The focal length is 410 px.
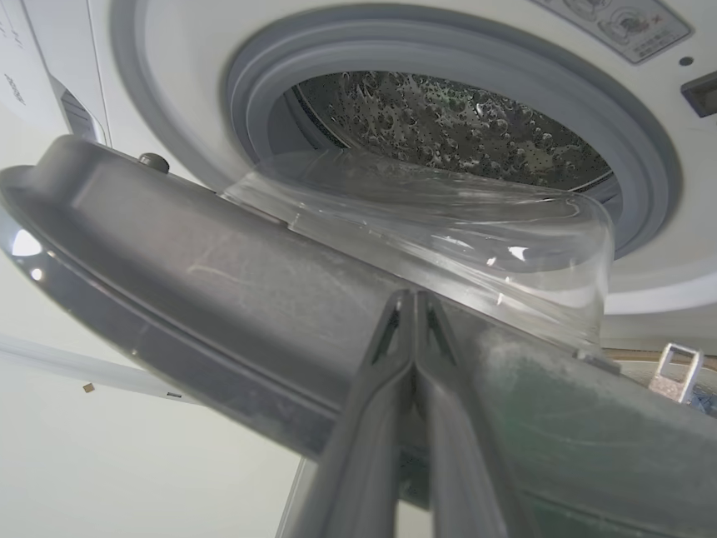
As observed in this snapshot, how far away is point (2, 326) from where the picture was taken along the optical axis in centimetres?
84.6

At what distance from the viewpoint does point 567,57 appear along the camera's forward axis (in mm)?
176

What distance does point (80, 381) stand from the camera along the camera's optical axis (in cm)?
91.9

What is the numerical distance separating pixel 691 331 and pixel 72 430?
1.109 meters

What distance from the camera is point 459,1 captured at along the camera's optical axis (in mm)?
173

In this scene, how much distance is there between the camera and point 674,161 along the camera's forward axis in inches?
8.27

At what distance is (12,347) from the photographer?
0.864 m

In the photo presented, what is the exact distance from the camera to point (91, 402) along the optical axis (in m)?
0.922

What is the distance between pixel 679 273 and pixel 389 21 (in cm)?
30.0

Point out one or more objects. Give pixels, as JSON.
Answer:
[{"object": "glass bowl", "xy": [450, 231]}]

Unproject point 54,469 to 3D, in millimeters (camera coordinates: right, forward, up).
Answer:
(-629, 888, -415)

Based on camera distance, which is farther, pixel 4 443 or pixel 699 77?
pixel 4 443

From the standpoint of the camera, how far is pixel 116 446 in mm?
929

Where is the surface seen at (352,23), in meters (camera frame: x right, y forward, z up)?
(-0.003, 0.201, 0.121)

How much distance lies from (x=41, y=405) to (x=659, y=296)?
1.095m

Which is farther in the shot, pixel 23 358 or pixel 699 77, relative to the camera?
pixel 23 358
